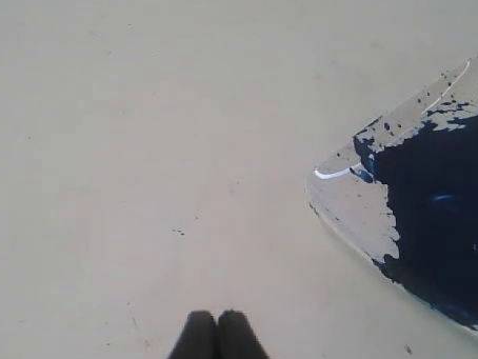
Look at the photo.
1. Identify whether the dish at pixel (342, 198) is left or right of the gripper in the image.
That's right.
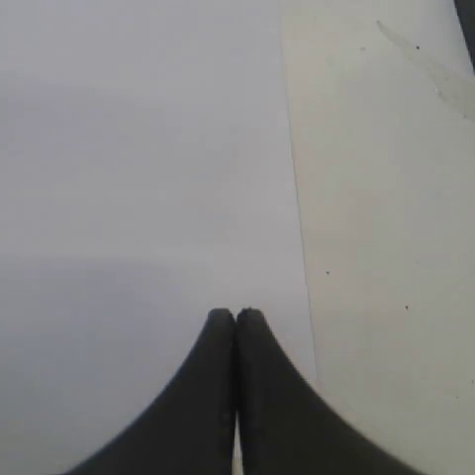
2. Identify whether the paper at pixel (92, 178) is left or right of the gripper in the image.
That's left.
